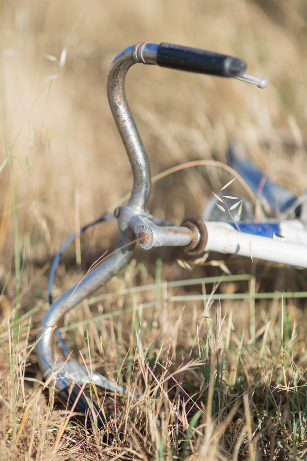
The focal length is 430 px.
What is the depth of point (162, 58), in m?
0.459
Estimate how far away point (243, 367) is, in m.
0.626
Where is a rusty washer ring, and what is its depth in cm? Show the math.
Pixel: (197, 236)
Opposite edges: (194, 217), (197, 254)
Size in the image = √((197 - 194)² + (254 - 217)²) = 37 px
True size ≈ 4.8 cm
Depth = focal length × true size / size in the image = 430 × 4.8 / 37 = 55.8 cm
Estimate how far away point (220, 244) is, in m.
0.553
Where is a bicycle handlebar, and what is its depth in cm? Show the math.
Pixel: (139, 194)
Opposite edges: (62, 396), (186, 47)
Size in the image = √((186 - 62)² + (396 - 47)²) = 370 px
True size ≈ 48.0 cm
Depth = focal length × true size / size in the image = 430 × 48.0 / 370 = 55.8 cm
